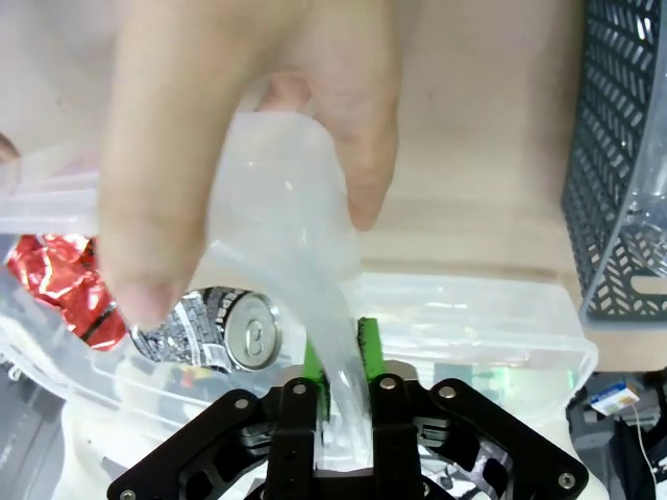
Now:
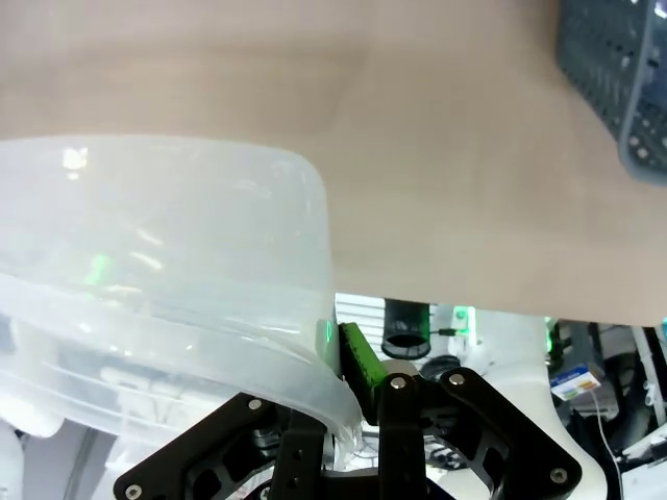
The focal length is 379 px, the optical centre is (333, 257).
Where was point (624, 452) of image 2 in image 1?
[660, 463]
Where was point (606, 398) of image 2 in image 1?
[650, 408]
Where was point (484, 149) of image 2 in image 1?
[503, 269]
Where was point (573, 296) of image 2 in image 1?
hidden
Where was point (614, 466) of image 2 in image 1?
[651, 476]
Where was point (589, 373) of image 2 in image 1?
[627, 389]
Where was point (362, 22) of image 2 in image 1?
[411, 192]
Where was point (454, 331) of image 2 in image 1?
[493, 375]
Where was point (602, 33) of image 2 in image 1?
[584, 218]
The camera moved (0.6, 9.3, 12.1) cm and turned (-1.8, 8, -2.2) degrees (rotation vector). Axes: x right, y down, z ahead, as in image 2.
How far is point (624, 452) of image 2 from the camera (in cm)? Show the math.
Same point in image 1: (660, 463)
Lens distortion: too large to triangulate
Depth ≈ 110.5 cm
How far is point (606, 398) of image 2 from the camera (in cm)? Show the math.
Same point in image 1: (650, 408)
Lens distortion: too large to triangulate
Depth ≈ 193.9 cm
